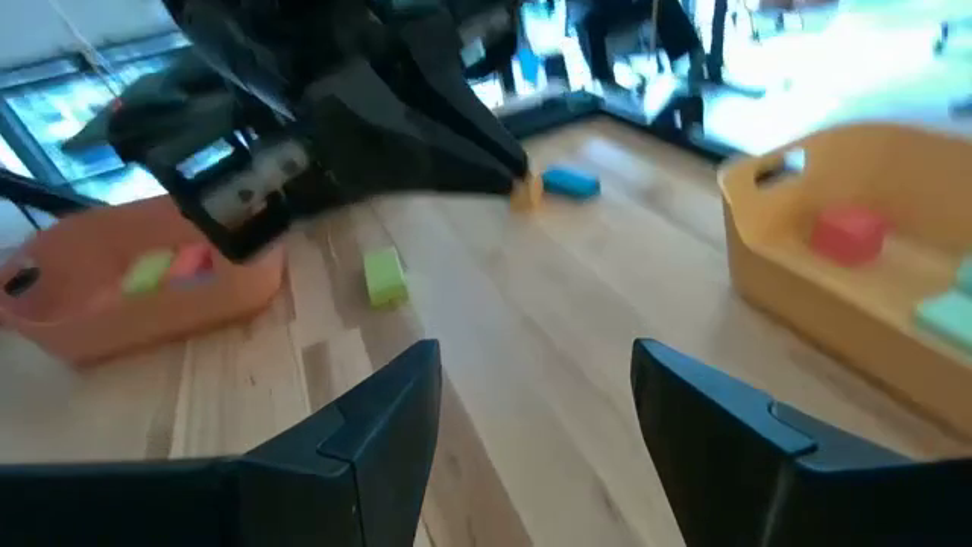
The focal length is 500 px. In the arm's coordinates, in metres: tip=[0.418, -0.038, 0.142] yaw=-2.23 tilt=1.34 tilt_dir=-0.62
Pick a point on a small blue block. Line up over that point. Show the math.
Small blue block: pixel (568, 183)
Spot straight below the gripper: below the picture
Error right in the picture ≈ 0.035 m
Error up in the picture ≈ 0.364 m
Picture right, in the arm's axes = (cos(yaw), sin(yaw)) = (cos(-2.23), sin(-2.23)) = (-0.612, -0.790)
Picture up, in the arm's axes = (-sin(yaw), cos(yaw)) = (0.790, -0.612)
Move = error right * picture right + error up * picture up = 0.035 * (-0.612, -0.790) + 0.364 * (0.790, -0.612) = (0.266, -0.250) m
Target = tip + move = (0.418, -0.038) + (0.266, -0.250) = (0.684, -0.288) m
Distance to move = sqrt(0.266^2 + (-0.250)^2) = 0.365 m
Lined up to begin with (within 0.02 m)? 0.365 >= 0.02, so no
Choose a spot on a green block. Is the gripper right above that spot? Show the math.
Green block: pixel (383, 265)
Spot straight below the gripper: below the picture
Error right in the picture ≈ -0.131 m
Error up in the picture ≈ 0.267 m
Picture right, in the arm's axes = (cos(yaw), sin(yaw)) = (cos(-2.23), sin(-2.23)) = (-0.612, -0.790)
Picture up, in the arm's axes = (-sin(yaw), cos(yaw)) = (0.790, -0.612)
Move = error right * picture right + error up * picture up = -0.131 * (-0.612, -0.790) + 0.267 * (0.790, -0.612) = (0.291, -0.060) m
Target = tip + move = (0.418, -0.038) + (0.291, -0.060) = (0.709, -0.098) m
Distance to move = sqrt(0.291^2 + (-0.060)^2) = 0.297 m
Lined up (within 0.02 m)? 0.297 >= 0.02, so no
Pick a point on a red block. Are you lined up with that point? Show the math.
Red block: pixel (852, 227)
Spot straight below the gripper: below the picture
Error right in the picture ≈ 0.205 m
Error up in the picture ≈ 0.204 m
Picture right, in the arm's axes = (cos(yaw), sin(yaw)) = (cos(-2.23), sin(-2.23)) = (-0.612, -0.790)
Picture up, in the arm's axes = (-sin(yaw), cos(yaw)) = (0.790, -0.612)
Move = error right * picture right + error up * picture up = 0.205 * (-0.612, -0.790) + 0.204 * (0.790, -0.612) = (0.036, -0.287) m
Target = tip + move = (0.418, -0.038) + (0.036, -0.287) = (0.454, -0.325) m
Distance to move = sqrt(0.036^2 + (-0.287)^2) = 0.289 m
Lined up (within 0.02 m)? 0.289 >= 0.02, so no
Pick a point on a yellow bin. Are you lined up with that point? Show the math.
Yellow bin: pixel (889, 167)
Spot straight below the gripper: below the picture
Error right in the picture ≈ 0.238 m
Error up in the picture ≈ 0.230 m
Picture right, in the arm's axes = (cos(yaw), sin(yaw)) = (cos(-2.23), sin(-2.23)) = (-0.612, -0.790)
Picture up, in the arm's axes = (-sin(yaw), cos(yaw)) = (0.790, -0.612)
Move = error right * picture right + error up * picture up = 0.238 * (-0.612, -0.790) + 0.230 * (0.790, -0.612) = (0.036, -0.329) m
Target = tip + move = (0.418, -0.038) + (0.036, -0.329) = (0.454, -0.367) m
Distance to move = sqrt(0.036^2 + (-0.329)^2) = 0.331 m
Lined up (within 0.02 m)? 0.331 >= 0.02, so no
